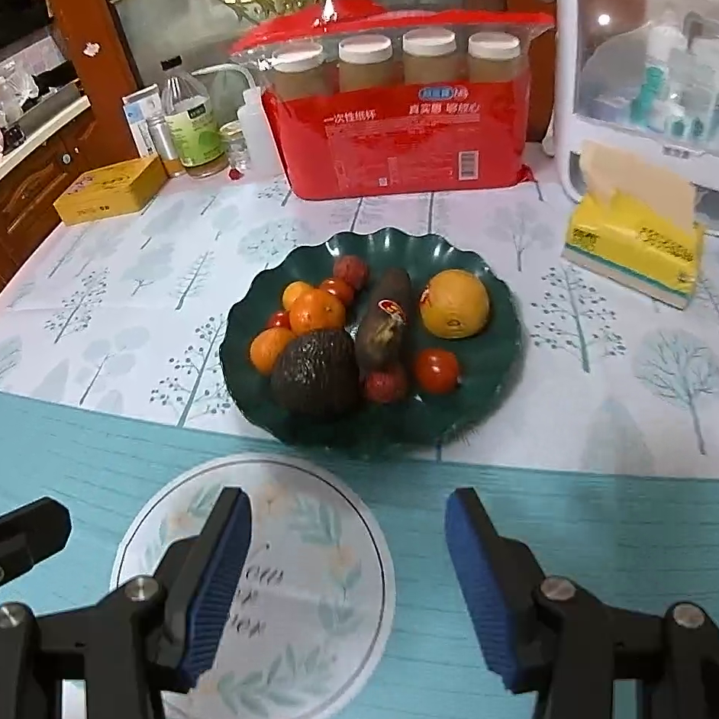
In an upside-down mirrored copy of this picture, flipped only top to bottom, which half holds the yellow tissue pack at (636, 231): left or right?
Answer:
right
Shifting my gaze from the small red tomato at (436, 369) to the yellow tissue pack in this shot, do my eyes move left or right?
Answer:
right
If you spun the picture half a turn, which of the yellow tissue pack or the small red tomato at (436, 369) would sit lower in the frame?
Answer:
the yellow tissue pack
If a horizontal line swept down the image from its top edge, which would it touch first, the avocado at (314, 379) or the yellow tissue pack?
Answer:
the yellow tissue pack
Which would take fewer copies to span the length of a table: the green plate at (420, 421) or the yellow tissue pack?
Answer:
the green plate
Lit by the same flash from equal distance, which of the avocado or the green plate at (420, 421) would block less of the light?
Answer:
the avocado
